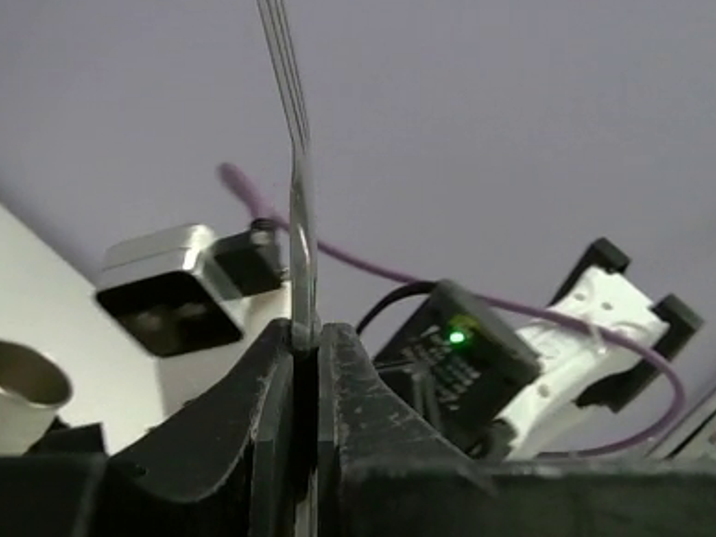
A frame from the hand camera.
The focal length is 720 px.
Range to the point at (401, 154), in metres? A rough figure will do. Leave out the unit.

0.84

what is distance of the point at (28, 227) to the camera
In metres, please. A rough figure will do. Leave out the unit.

0.91

Which one is deeper in the image, the point at (4, 220) or the point at (128, 515)?

point at (4, 220)

Estimate depth: the point at (667, 436). In metres, please. A rough figure will do. Leave out the unit.

0.86

